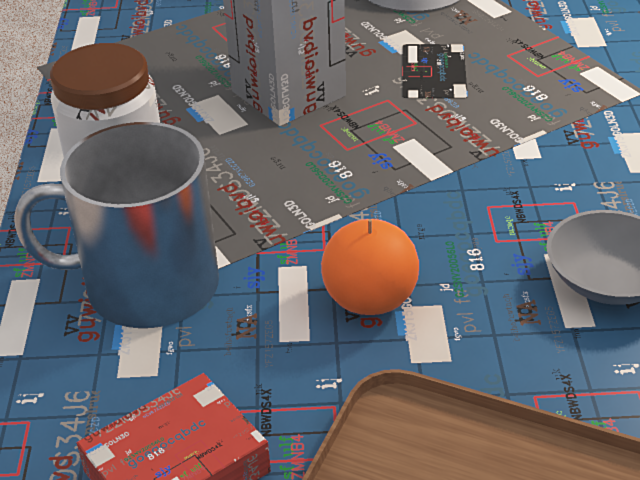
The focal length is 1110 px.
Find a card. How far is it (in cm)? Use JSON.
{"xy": [434, 71], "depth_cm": 95.3}
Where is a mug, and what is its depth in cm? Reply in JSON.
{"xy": [134, 242], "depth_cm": 67.9}
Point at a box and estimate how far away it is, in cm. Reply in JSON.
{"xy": [178, 440], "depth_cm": 61.9}
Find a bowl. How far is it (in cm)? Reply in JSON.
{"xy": [598, 255], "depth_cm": 76.2}
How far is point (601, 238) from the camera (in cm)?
76.5
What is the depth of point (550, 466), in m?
0.628
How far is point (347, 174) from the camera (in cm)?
84.6
